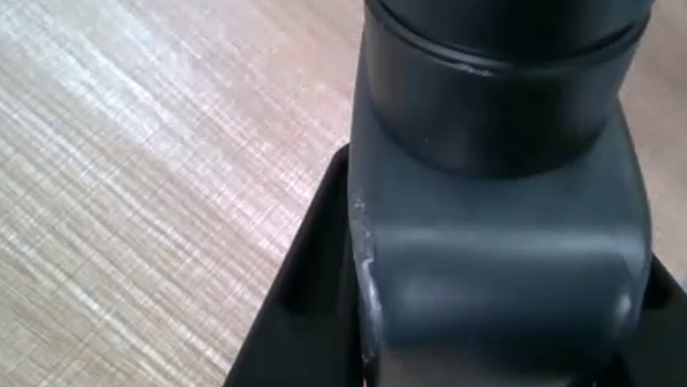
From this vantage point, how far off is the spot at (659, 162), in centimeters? 26.1 centimeters
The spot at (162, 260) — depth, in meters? 0.218 meters
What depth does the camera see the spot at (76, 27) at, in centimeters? 24.5 centimeters
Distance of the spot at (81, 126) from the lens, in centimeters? 23.2 centimeters
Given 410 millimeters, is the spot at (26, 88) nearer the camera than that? yes
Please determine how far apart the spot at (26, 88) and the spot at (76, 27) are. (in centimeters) 3.5 centimeters
